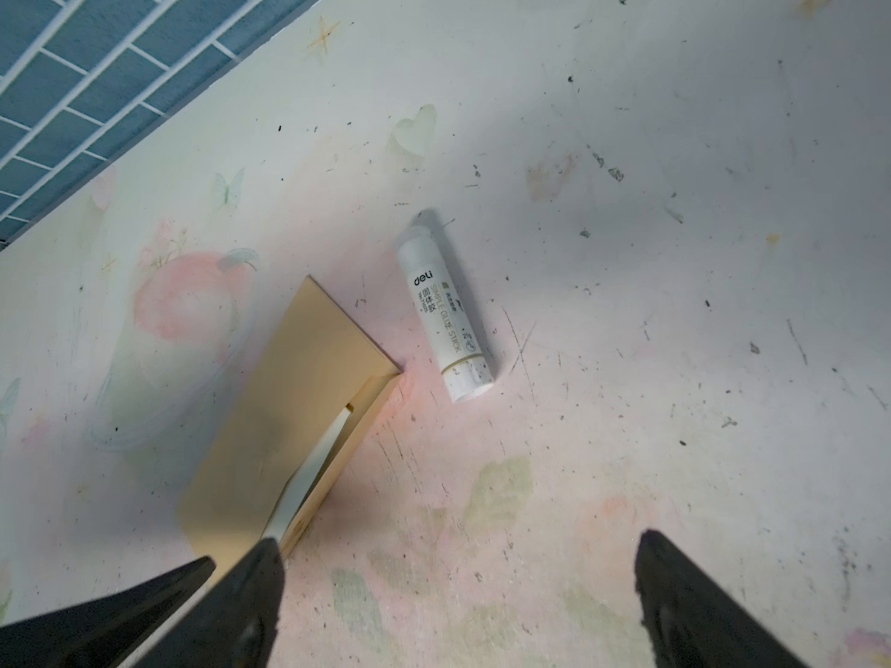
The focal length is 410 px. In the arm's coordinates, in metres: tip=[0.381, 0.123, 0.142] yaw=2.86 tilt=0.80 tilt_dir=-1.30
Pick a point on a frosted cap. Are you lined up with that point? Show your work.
Frosted cap: pixel (470, 376)
Going straight down, the gripper lands at: (570, 474)
Offset right in the image ≈ -0.042 m
Offset up in the image ≈ 0.045 m
Image right, in the arm's axes = (cos(yaw), sin(yaw)) = (cos(2.86), sin(2.86)) = (-0.961, 0.278)
Image up, in the arm's axes = (-sin(yaw), cos(yaw)) = (-0.278, -0.961)
Move = offset right · image right + offset up · image up = -0.042 · (-0.961, 0.278) + 0.045 · (-0.278, -0.961) = (0.028, -0.055) m
New position = tip + move = (0.381, 0.123) + (0.028, -0.055) = (0.409, 0.068) m
Distance to move = √(0.028² + (-0.055)²) = 0.062 m
Lined up (within 0.02 m)? 0.062 ≥ 0.02, so no
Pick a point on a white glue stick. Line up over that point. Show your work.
White glue stick: pixel (454, 343)
Going straight down, the gripper lands at: (570, 474)
Offset right in the image ≈ -0.051 m
Offset up in the image ≈ 0.061 m
Image right, in the arm's axes = (cos(yaw), sin(yaw)) = (cos(2.86), sin(2.86)) = (-0.961, 0.278)
Image up, in the arm's axes = (-sin(yaw), cos(yaw)) = (-0.278, -0.961)
Move = offset right · image right + offset up · image up = -0.051 · (-0.961, 0.278) + 0.061 · (-0.278, -0.961) = (0.032, -0.073) m
New position = tip + move = (0.381, 0.123) + (0.032, -0.073) = (0.413, 0.050) m
Distance to move = √(0.032² + (-0.073)²) = 0.080 m
Lined up before the move (within 0.02 m)? 0.080 ≥ 0.02, so no
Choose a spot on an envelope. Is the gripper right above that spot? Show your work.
Envelope: pixel (325, 369)
Going straight down, the gripper lands at: (570, 474)
Offset right in the image ≈ -0.165 m
Offset up in the image ≈ 0.054 m
Image right, in the arm's axes = (cos(yaw), sin(yaw)) = (cos(2.86), sin(2.86)) = (-0.961, 0.278)
Image up, in the arm's axes = (-sin(yaw), cos(yaw)) = (-0.278, -0.961)
Move = offset right · image right + offset up · image up = -0.165 · (-0.961, 0.278) + 0.054 · (-0.278, -0.961) = (0.144, -0.098) m
New position = tip + move = (0.381, 0.123) + (0.144, -0.098) = (0.525, 0.025) m
Distance to move = √(0.144² + (-0.098)²) = 0.174 m
Lined up (within 0.02 m)? 0.174 ≥ 0.02, so no
